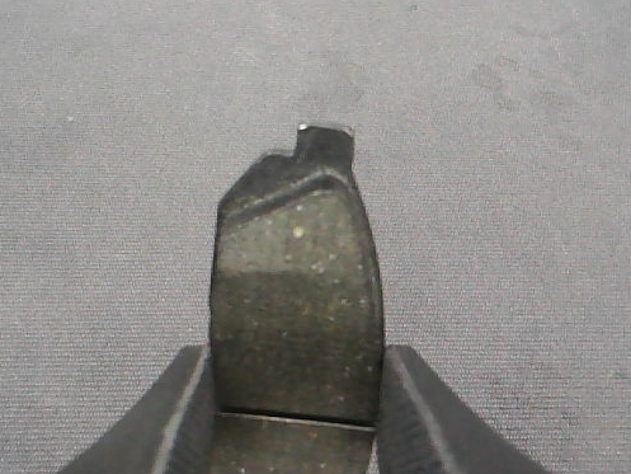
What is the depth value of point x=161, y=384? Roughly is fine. 10 cm
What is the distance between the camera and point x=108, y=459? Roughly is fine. 8 cm
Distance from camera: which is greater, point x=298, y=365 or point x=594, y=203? Point x=594, y=203
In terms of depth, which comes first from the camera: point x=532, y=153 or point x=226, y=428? Point x=226, y=428
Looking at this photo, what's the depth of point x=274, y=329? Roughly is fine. 12 cm
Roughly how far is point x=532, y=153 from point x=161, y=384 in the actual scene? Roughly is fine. 36 cm
